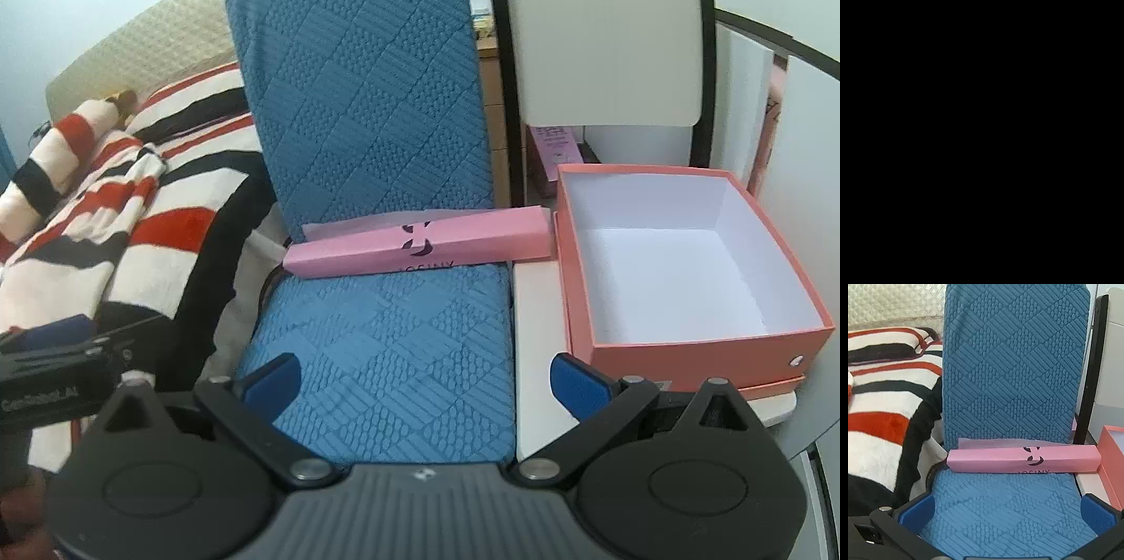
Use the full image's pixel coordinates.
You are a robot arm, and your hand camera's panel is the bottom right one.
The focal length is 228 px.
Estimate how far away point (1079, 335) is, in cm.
52.6
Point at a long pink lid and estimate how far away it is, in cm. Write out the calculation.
Location: (1023, 459)
Endpoints: (1023, 472), (1024, 439)
Span in the image = sqrt((1024 - 1023)^2 + (472 - 439)^2) = 33 px
Real span ≈ 9.4 cm
Depth = focal length * real span / span in the image = 228 * 9.4 / 33 = 64.9 cm
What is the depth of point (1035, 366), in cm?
56.1
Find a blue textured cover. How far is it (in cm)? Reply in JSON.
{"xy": [1008, 374], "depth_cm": 56.3}
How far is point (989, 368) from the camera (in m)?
0.550
